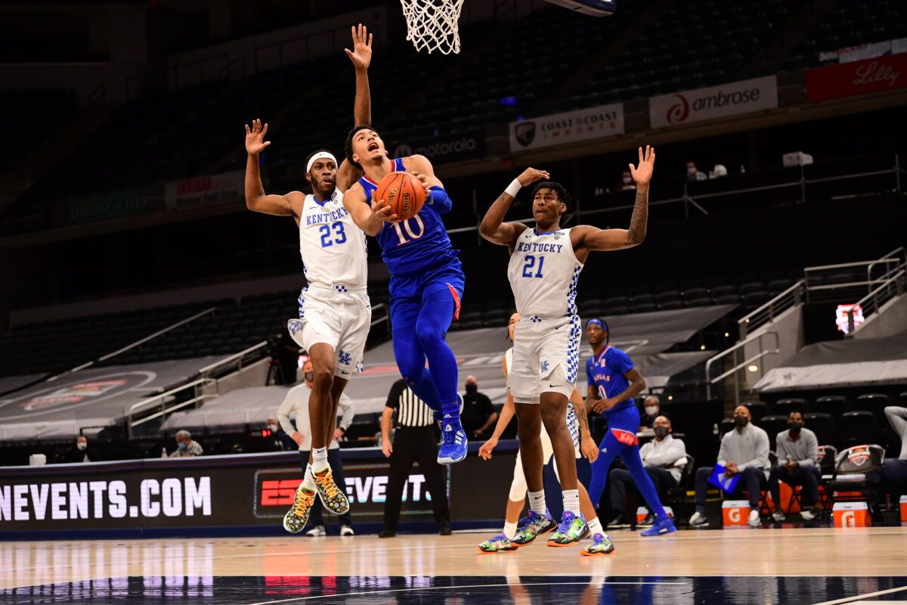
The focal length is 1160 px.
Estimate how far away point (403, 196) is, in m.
6.855
